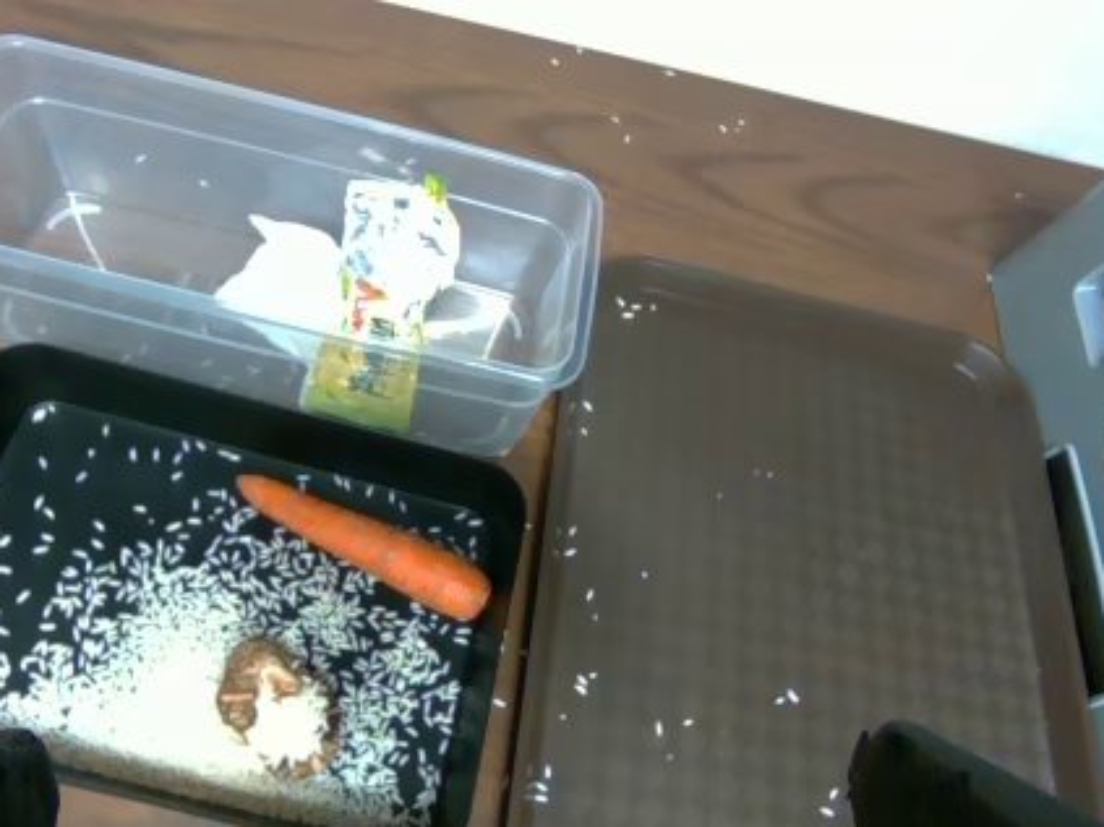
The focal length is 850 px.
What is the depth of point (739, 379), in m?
0.512
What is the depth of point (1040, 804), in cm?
7.1
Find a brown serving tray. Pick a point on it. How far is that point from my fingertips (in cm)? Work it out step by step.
Where the fingertips would meet: at (449, 770), depth ~ 9.5 cm
Brown serving tray: at (802, 577), depth ~ 46.0 cm
Forward = object depth - fingertip depth = 46.0 - 9.5 = 36.5 cm
Right of the fingertips ~ 18.8 cm
Down from the fingertips ~ 2.5 cm
Distance = sqrt(forward**2 + right**2 + down**2) = sqrt(36.5**2 + 18.8**2 + 2.5**2) = 41.1 cm
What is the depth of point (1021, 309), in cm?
55.6
